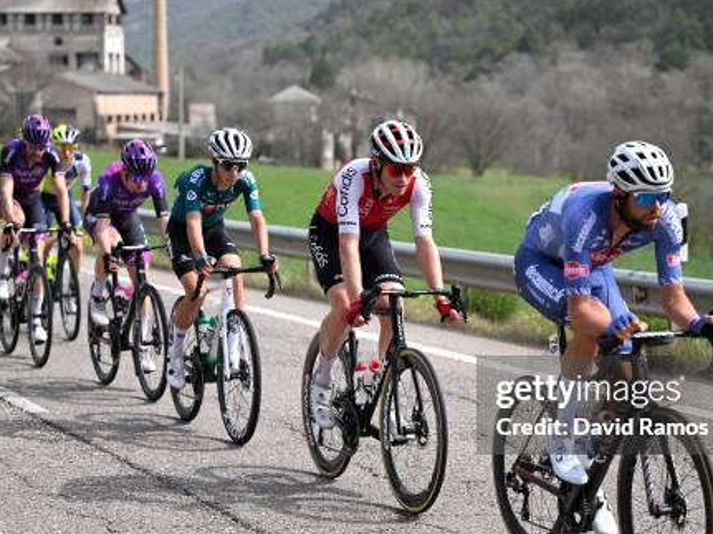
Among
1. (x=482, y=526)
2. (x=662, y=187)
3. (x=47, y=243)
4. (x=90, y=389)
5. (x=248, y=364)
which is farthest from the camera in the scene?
(x=47, y=243)

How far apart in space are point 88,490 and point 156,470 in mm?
909

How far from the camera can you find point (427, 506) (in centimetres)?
1260

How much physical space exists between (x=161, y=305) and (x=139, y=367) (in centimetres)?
53

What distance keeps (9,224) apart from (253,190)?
22.0 ft

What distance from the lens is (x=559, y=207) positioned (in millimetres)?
11541

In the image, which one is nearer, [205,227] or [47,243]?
[205,227]

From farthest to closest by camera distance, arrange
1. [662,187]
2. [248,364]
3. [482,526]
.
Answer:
1. [248,364]
2. [482,526]
3. [662,187]

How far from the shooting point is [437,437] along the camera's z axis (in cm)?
1234

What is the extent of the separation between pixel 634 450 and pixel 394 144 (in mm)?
2783

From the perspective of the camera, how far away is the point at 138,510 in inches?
508

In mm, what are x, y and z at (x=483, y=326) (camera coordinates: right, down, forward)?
(1120, 524, 24036)

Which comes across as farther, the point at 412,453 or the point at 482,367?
the point at 482,367

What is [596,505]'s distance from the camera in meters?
10.8

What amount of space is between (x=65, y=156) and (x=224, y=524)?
41.9 feet

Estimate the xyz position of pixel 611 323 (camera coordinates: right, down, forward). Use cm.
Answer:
(95, 21, 1017)

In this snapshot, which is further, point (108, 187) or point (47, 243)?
point (47, 243)

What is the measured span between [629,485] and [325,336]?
3941mm

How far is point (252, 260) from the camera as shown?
35.8 metres

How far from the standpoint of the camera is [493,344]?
22.2m

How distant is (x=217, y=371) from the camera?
16138mm

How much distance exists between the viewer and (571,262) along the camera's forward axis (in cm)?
1063

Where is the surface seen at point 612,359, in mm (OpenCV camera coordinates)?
(978, 353, 10419)
